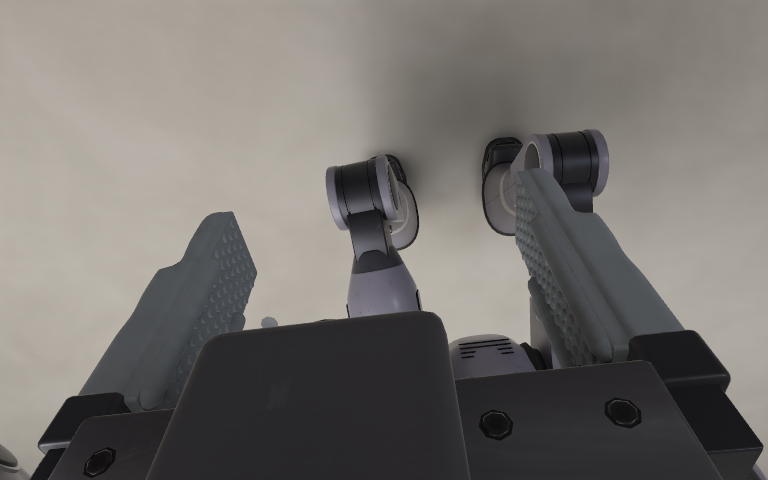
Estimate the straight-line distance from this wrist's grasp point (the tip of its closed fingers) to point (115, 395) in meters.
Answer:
0.092

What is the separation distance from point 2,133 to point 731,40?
1.671 meters

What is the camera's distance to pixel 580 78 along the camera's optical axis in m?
1.016

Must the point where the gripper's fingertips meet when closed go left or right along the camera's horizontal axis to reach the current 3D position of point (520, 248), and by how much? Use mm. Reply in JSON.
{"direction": "right", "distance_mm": 49}

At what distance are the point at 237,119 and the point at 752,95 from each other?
1194 millimetres

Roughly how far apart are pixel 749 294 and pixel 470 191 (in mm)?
972

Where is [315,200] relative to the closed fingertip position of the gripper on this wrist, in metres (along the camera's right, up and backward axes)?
(-0.178, 0.099, -1.033)

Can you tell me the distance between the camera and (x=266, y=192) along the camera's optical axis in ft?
3.858

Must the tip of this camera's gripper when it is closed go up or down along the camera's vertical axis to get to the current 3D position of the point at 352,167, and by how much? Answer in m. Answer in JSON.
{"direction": "up", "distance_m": 0.111}

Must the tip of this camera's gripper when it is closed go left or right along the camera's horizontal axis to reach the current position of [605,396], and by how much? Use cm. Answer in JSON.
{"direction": "right", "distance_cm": 3.5}

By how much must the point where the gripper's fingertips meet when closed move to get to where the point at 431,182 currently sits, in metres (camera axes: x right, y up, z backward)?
(0.125, 0.143, -1.005)

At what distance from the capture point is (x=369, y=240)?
721 mm

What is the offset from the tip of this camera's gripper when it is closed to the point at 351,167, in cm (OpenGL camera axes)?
(-5.0, 11.1, -56.9)

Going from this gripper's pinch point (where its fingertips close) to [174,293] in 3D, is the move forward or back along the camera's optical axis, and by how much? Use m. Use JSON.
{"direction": "back", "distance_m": 0.039}

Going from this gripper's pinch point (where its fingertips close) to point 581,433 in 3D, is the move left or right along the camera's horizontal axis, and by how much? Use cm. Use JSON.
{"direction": "right", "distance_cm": 3.0}

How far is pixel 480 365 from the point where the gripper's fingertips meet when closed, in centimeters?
57.0

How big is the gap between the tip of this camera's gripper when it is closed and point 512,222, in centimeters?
87.0

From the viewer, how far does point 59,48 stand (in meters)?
0.971

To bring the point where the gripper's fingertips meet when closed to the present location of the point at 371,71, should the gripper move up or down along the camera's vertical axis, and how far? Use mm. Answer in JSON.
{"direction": "up", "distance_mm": 369}

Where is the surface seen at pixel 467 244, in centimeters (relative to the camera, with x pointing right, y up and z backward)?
(23.6, -1.3, -127.6)
